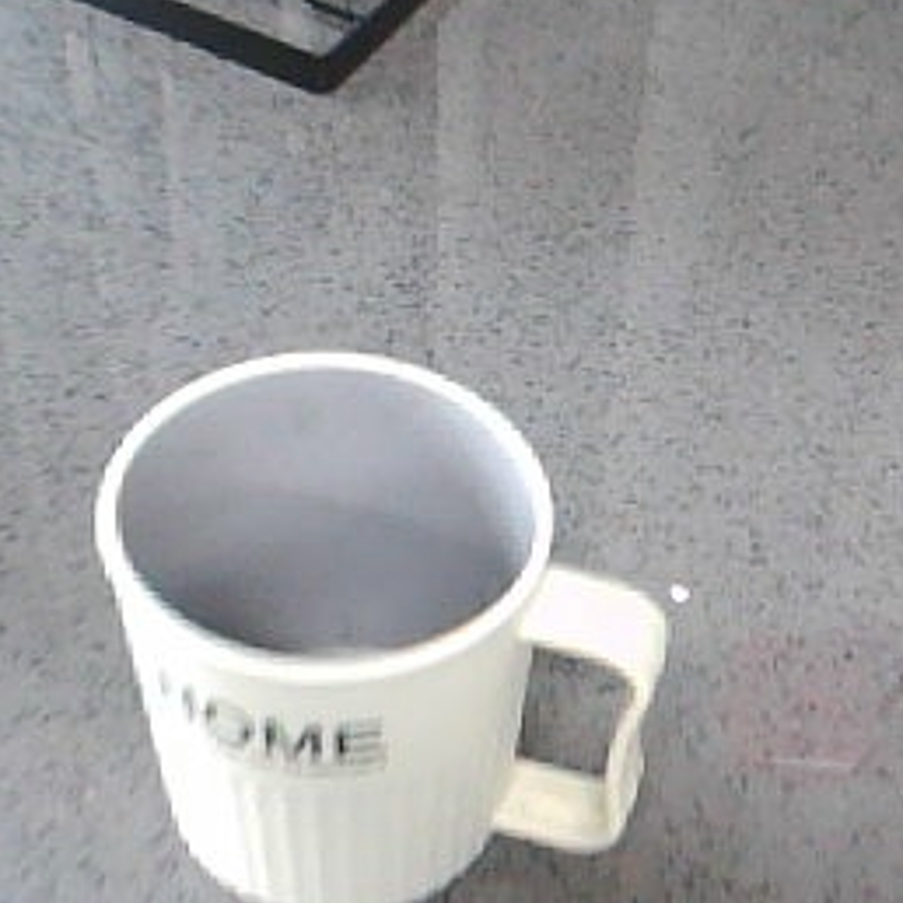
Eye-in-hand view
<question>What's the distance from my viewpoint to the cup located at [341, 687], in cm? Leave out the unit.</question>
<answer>29.9</answer>
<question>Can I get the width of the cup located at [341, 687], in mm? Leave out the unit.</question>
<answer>83</answer>
